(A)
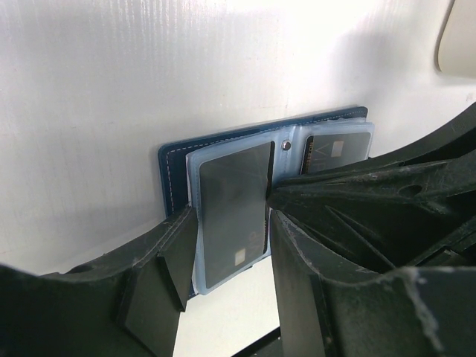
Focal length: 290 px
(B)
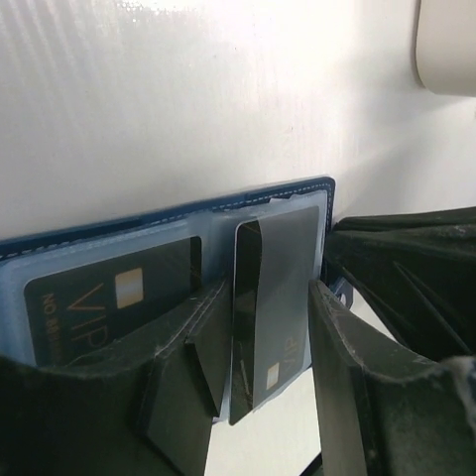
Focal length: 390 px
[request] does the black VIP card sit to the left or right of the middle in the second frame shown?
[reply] Left.
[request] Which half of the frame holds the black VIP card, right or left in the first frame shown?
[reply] Right.
